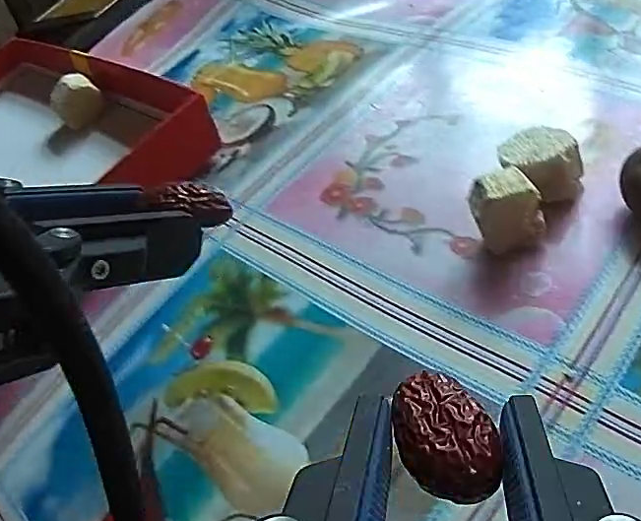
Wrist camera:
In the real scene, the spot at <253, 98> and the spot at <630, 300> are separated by 20.8 centimetres, point to point.
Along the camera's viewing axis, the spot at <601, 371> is 15.5 centimetres out.
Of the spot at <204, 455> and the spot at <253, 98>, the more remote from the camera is the spot at <253, 98>.
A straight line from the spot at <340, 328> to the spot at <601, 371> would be 8.1 centimetres long.
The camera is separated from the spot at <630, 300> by 16.6 centimetres.
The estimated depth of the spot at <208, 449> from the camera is 17.6 centimetres.
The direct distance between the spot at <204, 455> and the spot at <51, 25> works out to 161.2 centimetres.
